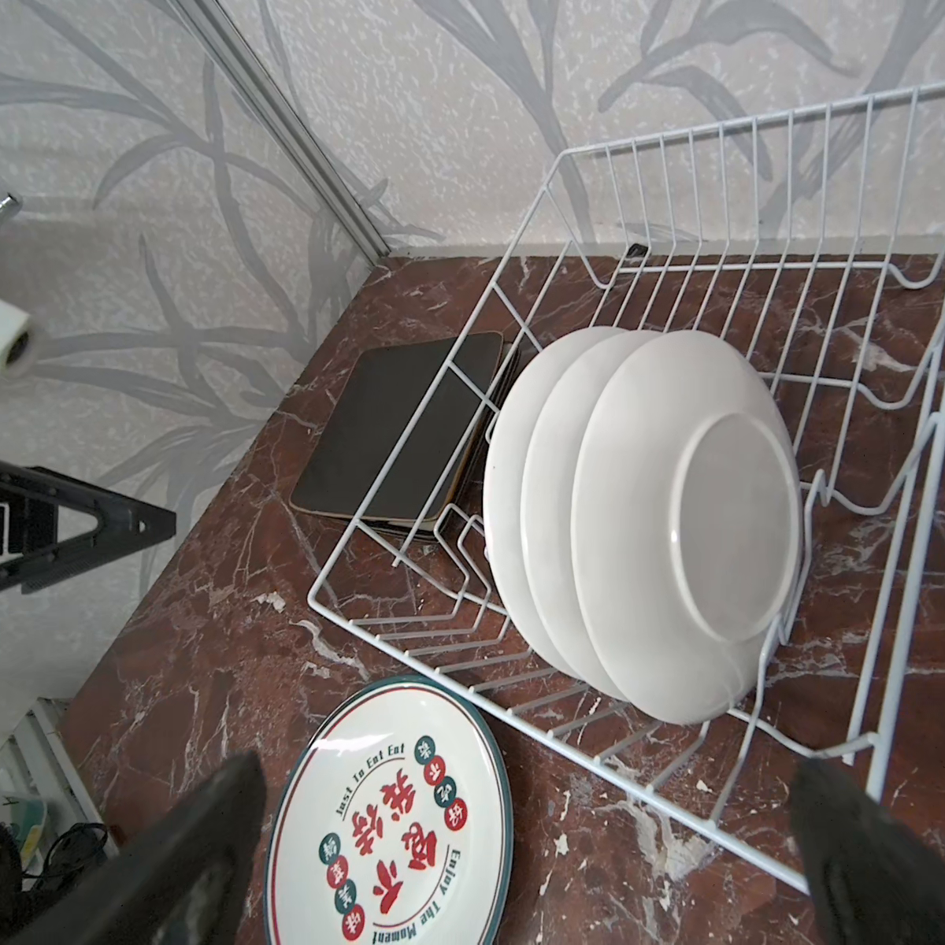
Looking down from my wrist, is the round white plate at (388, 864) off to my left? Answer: yes
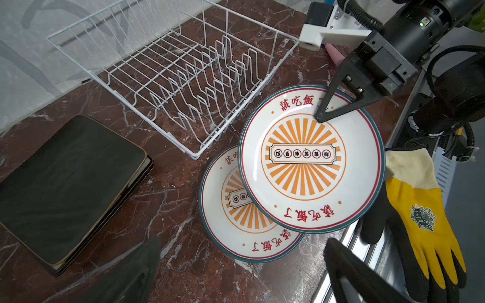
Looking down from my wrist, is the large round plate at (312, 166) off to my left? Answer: no
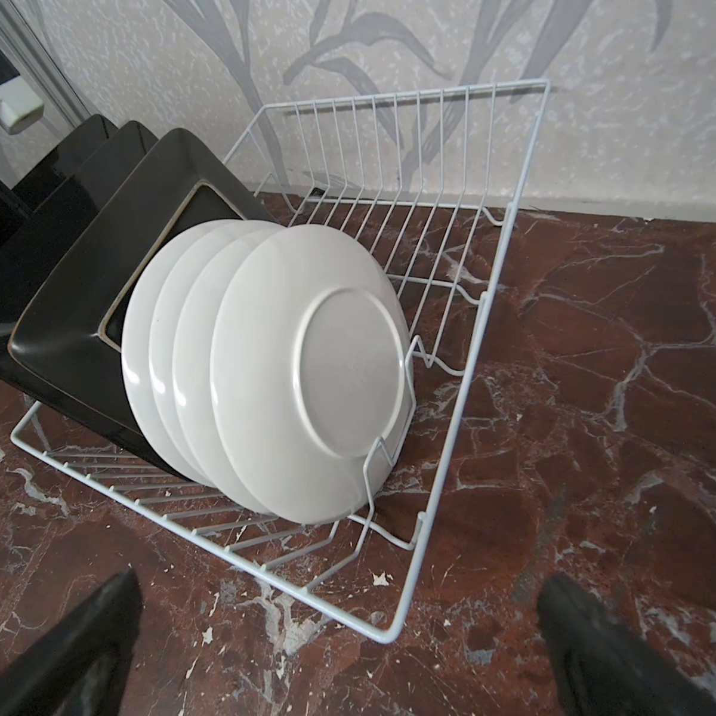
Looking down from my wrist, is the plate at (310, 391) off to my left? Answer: yes
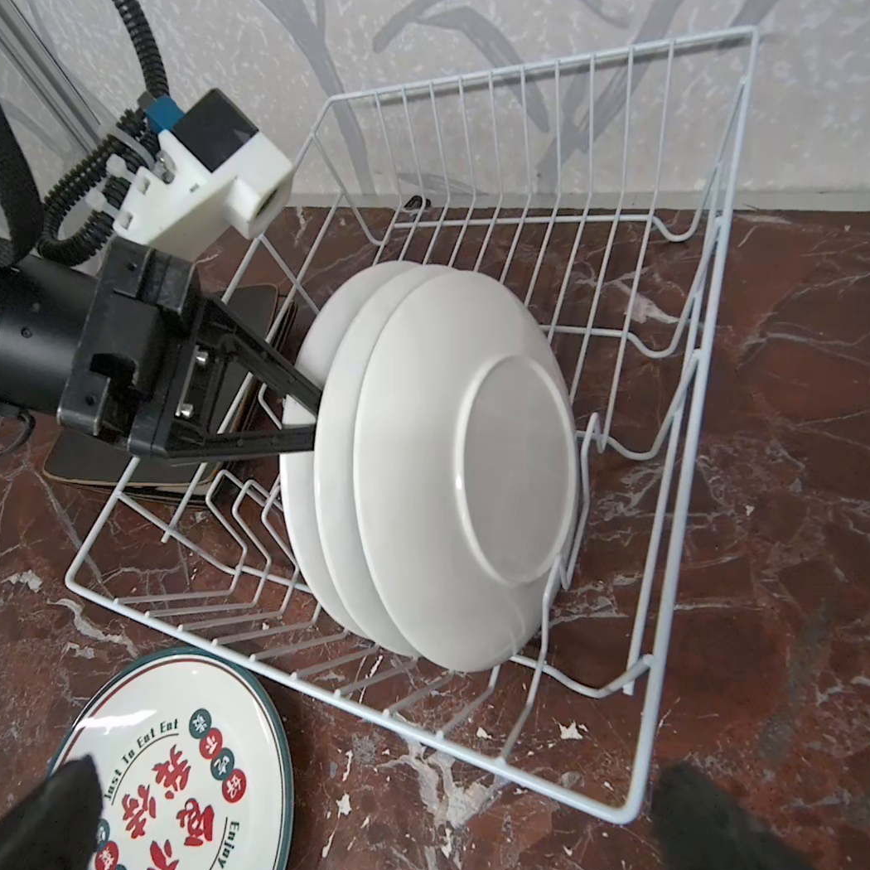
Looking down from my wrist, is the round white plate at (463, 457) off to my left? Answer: no
